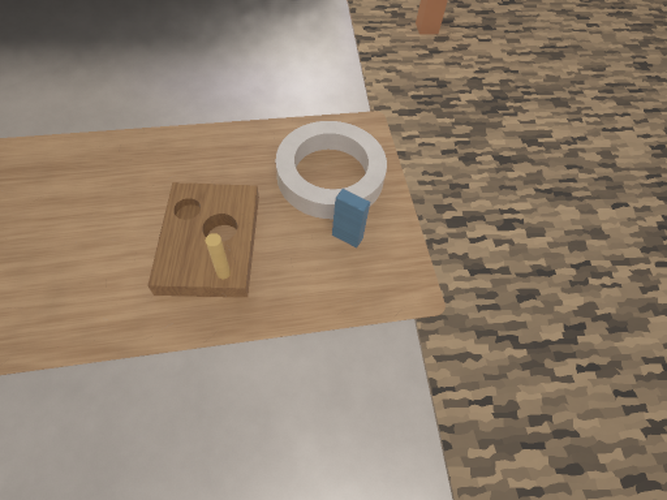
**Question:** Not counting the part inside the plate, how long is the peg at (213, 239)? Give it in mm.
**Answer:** 53

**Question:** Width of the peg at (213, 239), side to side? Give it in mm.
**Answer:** 12

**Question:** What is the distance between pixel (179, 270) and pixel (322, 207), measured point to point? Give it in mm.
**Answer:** 143

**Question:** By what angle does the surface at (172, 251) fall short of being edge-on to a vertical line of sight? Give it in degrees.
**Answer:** 90

